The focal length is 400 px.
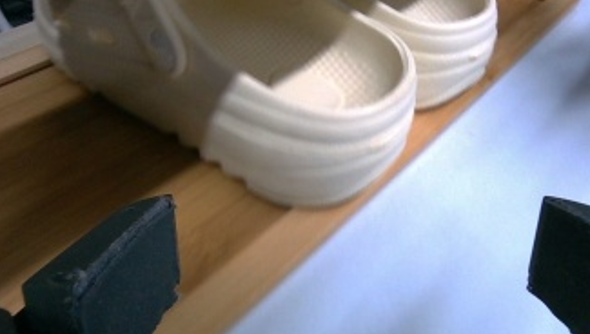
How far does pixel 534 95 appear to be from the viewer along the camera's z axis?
249mm

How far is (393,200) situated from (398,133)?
3.6 cm

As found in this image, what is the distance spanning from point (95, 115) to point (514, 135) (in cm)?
24.2

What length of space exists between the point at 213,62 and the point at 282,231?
0.255 ft

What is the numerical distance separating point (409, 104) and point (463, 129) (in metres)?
0.065

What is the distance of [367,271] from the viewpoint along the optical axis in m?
0.171

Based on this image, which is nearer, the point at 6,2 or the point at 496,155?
the point at 496,155

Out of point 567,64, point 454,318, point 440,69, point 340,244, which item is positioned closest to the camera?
point 454,318

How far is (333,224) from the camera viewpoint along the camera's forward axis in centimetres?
18.0

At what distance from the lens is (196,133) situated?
187 millimetres

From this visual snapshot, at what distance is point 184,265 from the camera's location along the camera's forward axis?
0.167 meters

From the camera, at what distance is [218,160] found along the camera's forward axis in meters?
0.193

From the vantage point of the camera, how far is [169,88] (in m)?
0.183

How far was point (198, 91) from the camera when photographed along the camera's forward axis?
0.173 meters

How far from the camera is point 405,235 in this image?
183 millimetres

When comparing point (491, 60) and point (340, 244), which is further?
point (491, 60)

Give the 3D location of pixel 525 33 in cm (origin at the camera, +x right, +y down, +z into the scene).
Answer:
(17.0, -9.8, 28.3)

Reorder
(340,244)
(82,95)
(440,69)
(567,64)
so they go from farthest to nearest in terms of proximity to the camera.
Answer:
(567,64), (82,95), (440,69), (340,244)

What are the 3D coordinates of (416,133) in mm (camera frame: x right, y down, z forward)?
(67, -18, 214)

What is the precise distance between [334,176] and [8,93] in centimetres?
20.2

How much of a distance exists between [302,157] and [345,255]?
0.160ft

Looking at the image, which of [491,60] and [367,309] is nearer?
[367,309]

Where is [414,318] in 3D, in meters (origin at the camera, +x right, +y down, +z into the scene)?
(0.050, 0.063, 0.157)
